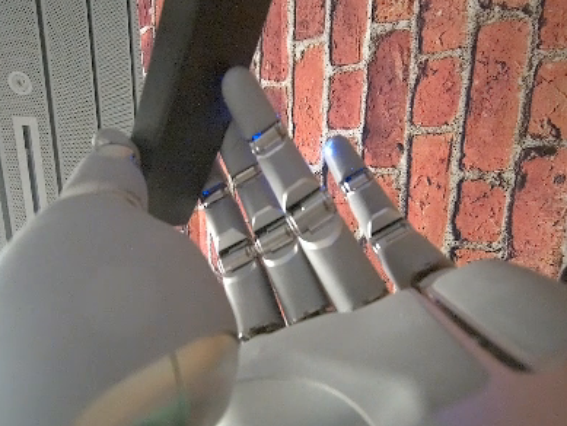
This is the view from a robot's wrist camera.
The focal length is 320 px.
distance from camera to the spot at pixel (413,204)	54.7 centimeters
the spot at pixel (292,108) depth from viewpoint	61.9 centimeters
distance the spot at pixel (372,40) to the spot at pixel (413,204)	24.8 centimeters
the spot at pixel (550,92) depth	46.1 centimeters
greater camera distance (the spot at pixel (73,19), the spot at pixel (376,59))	the spot at pixel (73,19)
